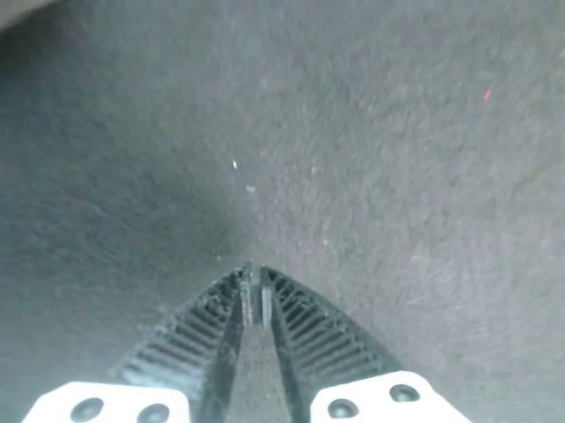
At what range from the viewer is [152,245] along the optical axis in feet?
0.551

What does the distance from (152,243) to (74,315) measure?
4.4 centimetres

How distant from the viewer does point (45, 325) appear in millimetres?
167

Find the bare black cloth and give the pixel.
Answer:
(353, 132)

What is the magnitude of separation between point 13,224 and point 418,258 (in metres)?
0.172

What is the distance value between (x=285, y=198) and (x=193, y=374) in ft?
0.327

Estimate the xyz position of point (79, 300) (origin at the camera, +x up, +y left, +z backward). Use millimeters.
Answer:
(-37, 90, -168)

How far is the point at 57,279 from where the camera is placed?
0.166 meters

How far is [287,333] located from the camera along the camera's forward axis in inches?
3.92

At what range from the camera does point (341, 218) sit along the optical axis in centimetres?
17.7

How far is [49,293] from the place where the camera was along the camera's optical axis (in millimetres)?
166

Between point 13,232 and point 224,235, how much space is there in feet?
0.276

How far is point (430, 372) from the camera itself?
18.5 cm

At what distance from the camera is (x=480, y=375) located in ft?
0.620

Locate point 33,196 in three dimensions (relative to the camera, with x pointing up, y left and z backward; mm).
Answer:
(6, 105, -161)
